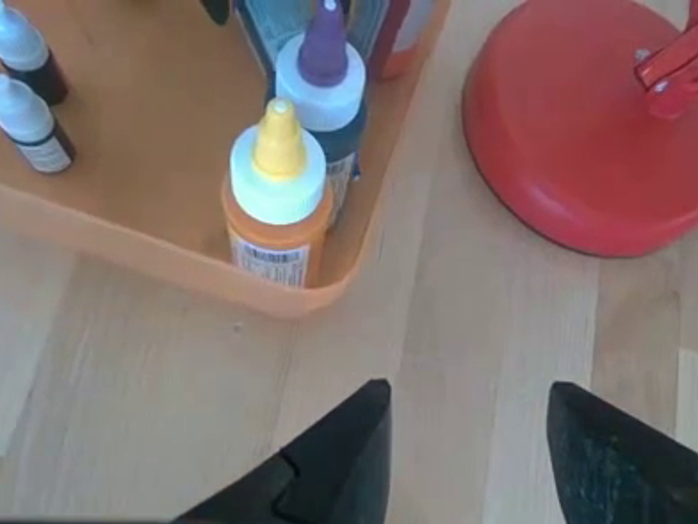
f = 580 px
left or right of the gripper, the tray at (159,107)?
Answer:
left
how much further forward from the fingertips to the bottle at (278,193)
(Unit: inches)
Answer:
2.7 in
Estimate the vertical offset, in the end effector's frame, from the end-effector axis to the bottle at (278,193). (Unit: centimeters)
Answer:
up 3.2 cm
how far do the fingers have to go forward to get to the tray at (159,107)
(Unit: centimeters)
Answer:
18.3 cm
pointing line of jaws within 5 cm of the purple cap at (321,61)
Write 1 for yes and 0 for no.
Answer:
0
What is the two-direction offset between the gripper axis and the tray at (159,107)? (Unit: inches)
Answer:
left 5.0 in, up 2.1 in
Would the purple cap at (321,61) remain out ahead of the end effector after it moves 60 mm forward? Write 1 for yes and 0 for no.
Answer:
1
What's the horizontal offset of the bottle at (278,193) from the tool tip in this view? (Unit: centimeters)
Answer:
left 4.8 cm
